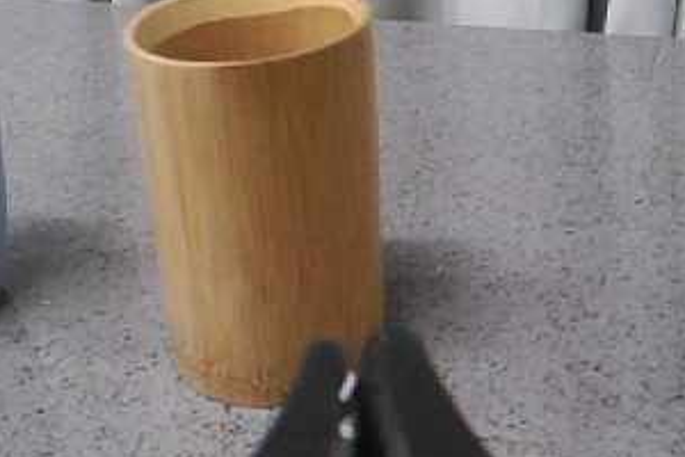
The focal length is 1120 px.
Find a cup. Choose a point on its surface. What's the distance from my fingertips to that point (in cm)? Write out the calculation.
Where the fingertips would meet: at (382, 421), depth ≈ 11.7 cm
Cup: at (252, 71), depth ≈ 33.2 cm
Forward = object depth - fingertip depth = 33.2 - 11.7 = 21.5 cm
Right of the fingertips ≈ -3.3 cm
Down from the fingertips ≈ -4.4 cm
Total distance = √(forward² + right² + down²) = √(21.5² + (-3.3)² + (-4.4)²) = 22.2 cm
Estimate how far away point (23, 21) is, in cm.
76.4
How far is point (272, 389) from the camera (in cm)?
38.1
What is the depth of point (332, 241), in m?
0.36
